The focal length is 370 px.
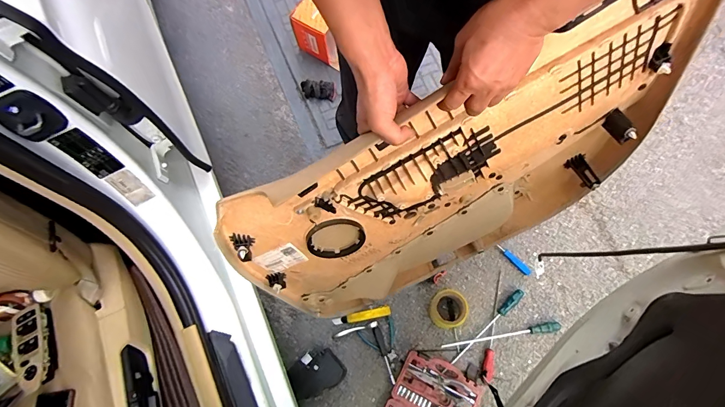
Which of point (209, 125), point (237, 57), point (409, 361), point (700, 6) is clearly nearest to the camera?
point (700, 6)

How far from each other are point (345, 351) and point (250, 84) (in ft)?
3.287

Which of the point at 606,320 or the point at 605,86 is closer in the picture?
the point at 605,86

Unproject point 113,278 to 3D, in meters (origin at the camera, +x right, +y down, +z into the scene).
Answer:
(-0.515, 0.156, 0.766)

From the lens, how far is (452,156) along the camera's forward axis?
1.832ft

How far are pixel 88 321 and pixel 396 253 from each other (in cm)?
62.5

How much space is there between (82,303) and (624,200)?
1.572 m

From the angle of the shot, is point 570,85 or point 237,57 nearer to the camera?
point 570,85

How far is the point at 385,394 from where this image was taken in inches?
43.33

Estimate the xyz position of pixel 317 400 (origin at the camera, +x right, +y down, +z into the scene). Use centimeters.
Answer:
(-13.5, 58.9, 109.1)

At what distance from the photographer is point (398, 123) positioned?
17.85 inches

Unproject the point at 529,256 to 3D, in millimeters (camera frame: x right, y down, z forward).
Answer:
(563, 180, 1226)

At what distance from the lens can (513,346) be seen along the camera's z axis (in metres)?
1.145

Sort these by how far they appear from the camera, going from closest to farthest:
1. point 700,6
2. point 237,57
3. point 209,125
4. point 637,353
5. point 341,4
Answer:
point 341,4 < point 700,6 < point 637,353 < point 209,125 < point 237,57

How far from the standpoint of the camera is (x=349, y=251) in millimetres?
717

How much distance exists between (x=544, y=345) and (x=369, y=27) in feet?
3.734

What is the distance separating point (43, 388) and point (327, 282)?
537mm

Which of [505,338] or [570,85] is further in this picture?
[505,338]

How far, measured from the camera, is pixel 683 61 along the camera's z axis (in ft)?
1.729

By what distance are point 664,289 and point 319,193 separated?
607mm

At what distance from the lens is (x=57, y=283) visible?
697mm

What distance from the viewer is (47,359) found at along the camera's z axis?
671 mm

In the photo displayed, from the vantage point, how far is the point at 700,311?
52.1cm
